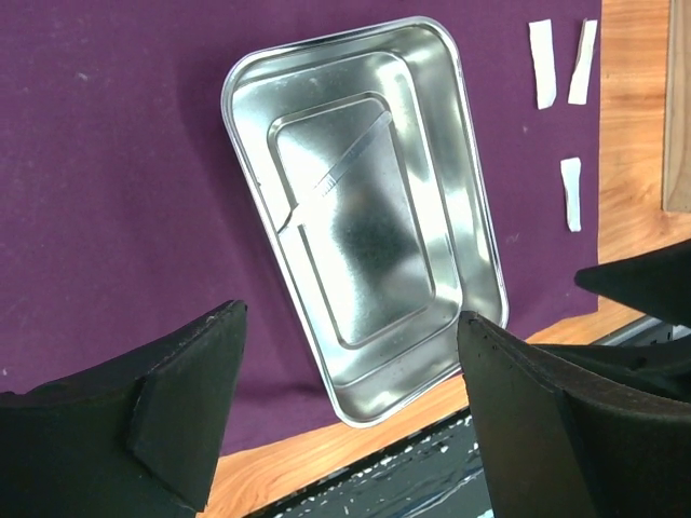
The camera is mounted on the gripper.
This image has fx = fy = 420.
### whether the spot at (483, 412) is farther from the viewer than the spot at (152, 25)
no

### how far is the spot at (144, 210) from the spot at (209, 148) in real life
5.3 centimetres

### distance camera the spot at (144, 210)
23.9 centimetres

